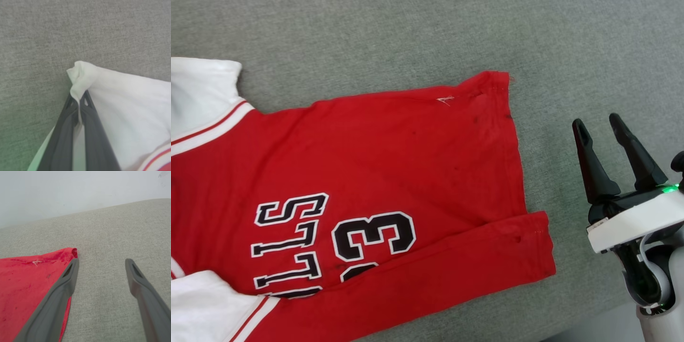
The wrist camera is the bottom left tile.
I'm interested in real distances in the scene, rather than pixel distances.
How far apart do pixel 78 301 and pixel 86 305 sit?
0.01m

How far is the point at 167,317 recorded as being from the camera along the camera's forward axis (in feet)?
0.18

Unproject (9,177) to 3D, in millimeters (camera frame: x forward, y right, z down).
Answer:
(466, -290, -301)

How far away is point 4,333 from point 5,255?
174 mm

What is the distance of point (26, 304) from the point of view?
17.9cm

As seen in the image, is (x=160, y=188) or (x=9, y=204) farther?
(x=9, y=204)

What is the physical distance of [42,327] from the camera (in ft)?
0.19

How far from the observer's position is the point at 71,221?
33.4cm

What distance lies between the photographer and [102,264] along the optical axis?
0.644 feet

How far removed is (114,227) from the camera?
0.26 meters

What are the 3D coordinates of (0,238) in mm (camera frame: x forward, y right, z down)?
(356, -241, -53)

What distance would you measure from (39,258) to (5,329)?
118mm

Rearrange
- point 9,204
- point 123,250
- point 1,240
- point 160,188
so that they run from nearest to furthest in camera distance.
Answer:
point 123,250 < point 1,240 < point 160,188 < point 9,204

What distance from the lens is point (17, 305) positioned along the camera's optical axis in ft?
0.60

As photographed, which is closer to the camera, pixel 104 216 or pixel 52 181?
pixel 104 216

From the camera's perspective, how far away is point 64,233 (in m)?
0.29

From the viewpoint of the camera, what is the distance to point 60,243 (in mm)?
262

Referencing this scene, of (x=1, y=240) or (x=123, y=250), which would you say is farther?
(x=1, y=240)

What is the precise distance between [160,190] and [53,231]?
1.636ft

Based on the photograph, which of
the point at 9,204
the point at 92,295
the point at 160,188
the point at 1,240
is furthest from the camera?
the point at 9,204

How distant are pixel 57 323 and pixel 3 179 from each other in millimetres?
604

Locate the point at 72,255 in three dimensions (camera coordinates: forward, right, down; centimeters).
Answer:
(21.1, -2.2, -0.3)

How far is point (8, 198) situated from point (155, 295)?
0.64 meters
